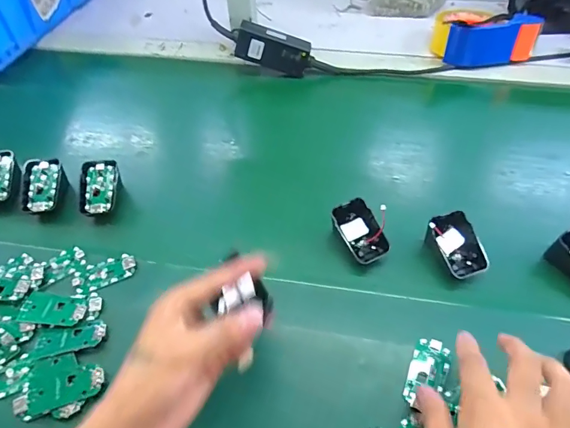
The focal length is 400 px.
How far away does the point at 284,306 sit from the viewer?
389mm

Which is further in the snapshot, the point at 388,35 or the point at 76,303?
the point at 388,35

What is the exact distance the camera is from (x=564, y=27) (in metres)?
0.726

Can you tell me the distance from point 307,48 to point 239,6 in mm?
122

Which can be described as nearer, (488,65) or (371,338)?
(371,338)

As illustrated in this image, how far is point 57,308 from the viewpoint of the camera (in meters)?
0.401

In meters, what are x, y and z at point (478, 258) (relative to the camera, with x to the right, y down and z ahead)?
(0.203, 0.047, 0.419)

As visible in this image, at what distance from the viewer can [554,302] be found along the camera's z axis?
41.7cm

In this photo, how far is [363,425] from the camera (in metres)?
0.337

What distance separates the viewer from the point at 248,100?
70.4cm

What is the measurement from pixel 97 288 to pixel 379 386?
29.5 cm

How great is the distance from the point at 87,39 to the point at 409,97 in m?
0.599

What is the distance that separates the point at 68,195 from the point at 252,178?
0.330 metres

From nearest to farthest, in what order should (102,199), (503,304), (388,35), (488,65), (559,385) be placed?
(559,385), (503,304), (102,199), (488,65), (388,35)

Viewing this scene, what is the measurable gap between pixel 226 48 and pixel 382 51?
0.916 feet

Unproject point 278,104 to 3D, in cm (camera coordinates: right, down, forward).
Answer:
(-1.2, -19.6, 71.2)

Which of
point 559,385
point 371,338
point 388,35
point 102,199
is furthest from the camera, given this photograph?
point 388,35

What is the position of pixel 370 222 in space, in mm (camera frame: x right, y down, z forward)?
(95, 9, 442)

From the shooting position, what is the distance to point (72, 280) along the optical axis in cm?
42.2

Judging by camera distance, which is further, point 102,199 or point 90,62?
point 90,62

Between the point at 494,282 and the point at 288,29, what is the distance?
57.6cm

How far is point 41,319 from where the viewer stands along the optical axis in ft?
1.288

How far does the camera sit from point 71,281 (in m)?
0.422
